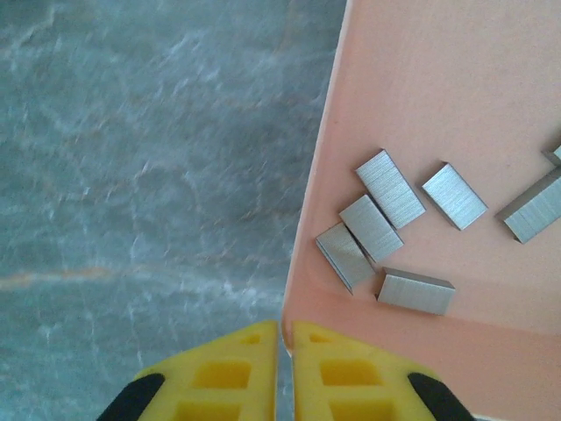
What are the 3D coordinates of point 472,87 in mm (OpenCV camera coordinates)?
(63, -40, 113)

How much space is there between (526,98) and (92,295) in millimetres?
179

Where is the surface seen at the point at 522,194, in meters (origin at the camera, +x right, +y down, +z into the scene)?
(0.084, -0.005, 0.120)

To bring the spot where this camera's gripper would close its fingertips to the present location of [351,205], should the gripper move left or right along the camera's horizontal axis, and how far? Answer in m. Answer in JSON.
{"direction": "right", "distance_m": 0.023}

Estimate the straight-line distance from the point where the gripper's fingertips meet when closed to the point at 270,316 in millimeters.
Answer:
50

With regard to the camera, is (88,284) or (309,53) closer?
(309,53)

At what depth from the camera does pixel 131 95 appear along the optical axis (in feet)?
0.40

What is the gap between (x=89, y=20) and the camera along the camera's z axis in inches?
4.54

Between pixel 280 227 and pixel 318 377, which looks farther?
pixel 280 227

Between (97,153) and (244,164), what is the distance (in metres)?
0.06

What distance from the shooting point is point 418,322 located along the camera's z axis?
0.13m

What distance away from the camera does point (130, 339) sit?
147 millimetres

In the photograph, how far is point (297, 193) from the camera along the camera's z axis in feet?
0.42

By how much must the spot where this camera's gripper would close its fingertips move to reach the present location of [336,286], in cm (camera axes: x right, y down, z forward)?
(1.9, -0.5, 3.7)

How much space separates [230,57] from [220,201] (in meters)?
0.05

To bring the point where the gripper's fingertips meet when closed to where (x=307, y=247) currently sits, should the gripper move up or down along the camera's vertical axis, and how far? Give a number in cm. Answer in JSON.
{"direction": "up", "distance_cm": 2.0}

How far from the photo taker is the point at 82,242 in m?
0.14

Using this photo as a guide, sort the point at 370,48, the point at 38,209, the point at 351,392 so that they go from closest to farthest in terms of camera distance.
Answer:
the point at 351,392 → the point at 370,48 → the point at 38,209

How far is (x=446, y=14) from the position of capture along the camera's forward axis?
109mm

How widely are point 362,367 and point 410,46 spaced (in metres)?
0.10

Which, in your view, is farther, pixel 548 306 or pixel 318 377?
pixel 548 306

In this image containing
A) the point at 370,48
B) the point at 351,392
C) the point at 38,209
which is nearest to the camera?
the point at 351,392

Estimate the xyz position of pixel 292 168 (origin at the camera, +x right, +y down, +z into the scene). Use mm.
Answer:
(3, -14, 126)

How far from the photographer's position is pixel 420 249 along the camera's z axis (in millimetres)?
126

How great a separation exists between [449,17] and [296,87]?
0.174ft

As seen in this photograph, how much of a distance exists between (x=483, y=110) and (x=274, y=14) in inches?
3.03

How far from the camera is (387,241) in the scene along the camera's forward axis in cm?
12.1
